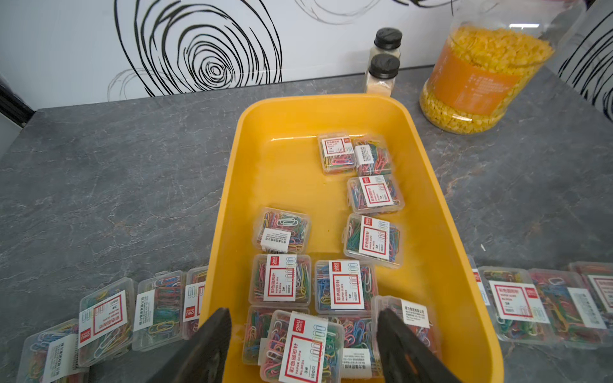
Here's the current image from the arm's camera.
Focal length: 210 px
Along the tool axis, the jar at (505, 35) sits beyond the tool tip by 26.3 centimeters.
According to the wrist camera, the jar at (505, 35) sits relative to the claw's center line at 13.3 centimeters up.
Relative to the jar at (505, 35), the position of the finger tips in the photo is lower.
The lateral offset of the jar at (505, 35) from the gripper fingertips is 25.3 centimeters right.
